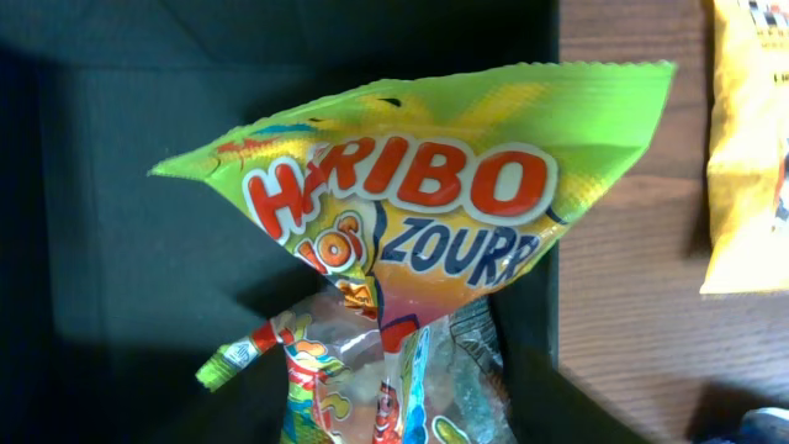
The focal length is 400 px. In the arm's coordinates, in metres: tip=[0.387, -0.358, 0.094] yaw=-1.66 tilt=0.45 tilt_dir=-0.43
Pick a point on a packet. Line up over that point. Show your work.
Packet: at (748, 133)
Going straight down, the gripper lands at: (363, 285)
Error right in the picture ≈ 0.181 m
Error up in the picture ≈ 0.073 m
Picture right, in the arm's axes = (cos(yaw), sin(yaw)) = (cos(-1.66), sin(-1.66)) = (-0.089, -0.996)
Picture up, in the arm's axes = (-sin(yaw), cos(yaw)) = (0.996, -0.089)
Move = error right × picture right + error up × picture up = 0.181 × (-0.089, -0.996) + 0.073 × (0.996, -0.089) = (0.057, -0.187) m
Target = tip + move = (0.387, -0.358) + (0.057, -0.187) = (0.444, -0.545) m
Length of the move = √(0.057² + (-0.187)²) = 0.195 m
Lined up to begin with (within 0.02 m)? 0.195 ≥ 0.02, so no
